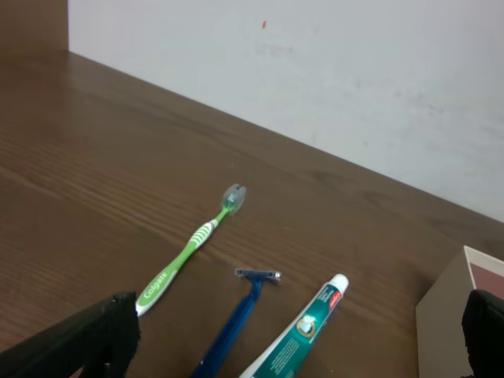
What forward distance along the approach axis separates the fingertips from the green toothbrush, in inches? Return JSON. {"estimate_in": 11.0}
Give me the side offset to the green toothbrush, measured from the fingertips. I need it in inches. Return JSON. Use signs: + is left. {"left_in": 2.8}
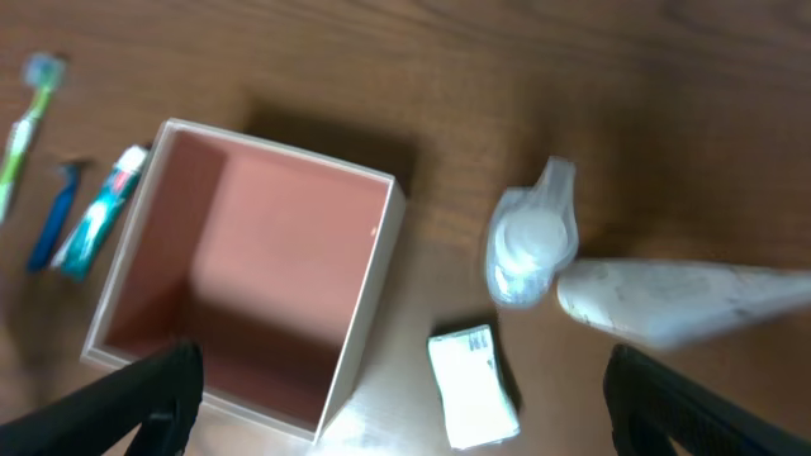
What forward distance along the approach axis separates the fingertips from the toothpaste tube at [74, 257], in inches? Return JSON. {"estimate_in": 11.0}
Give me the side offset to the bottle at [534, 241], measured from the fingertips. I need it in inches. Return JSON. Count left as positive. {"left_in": -2.6}
